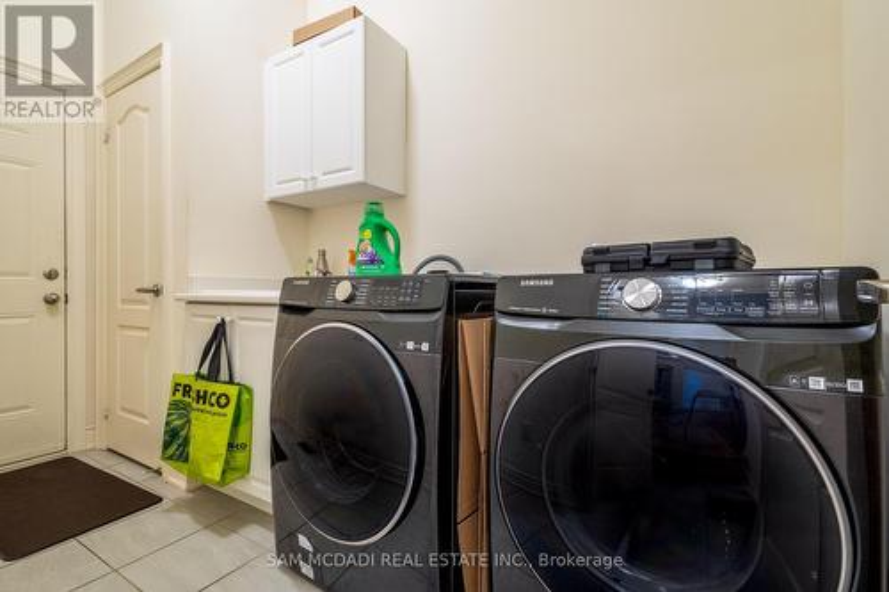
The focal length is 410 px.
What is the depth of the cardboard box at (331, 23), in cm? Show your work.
Edge pixels: (292, 39), (360, 10)
Real size ≈ 33.4 cm
Size in pixels = √((360 − 292)² + (39 − 10)²) = 74 px
Distance = focal length × real size ÷ size in pixels = 410 × 33.4 ÷ 74 = 185.1 cm
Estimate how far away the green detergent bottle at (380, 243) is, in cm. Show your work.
Edge pixels: (377, 201), (377, 275)
Real size ≈ 29.2 cm
Size in pixels = 275 − 201 = 74 px
Distance = focal length × real size ÷ size in pixels = 410 × 29.2 ÷ 74 = 161.8 cm
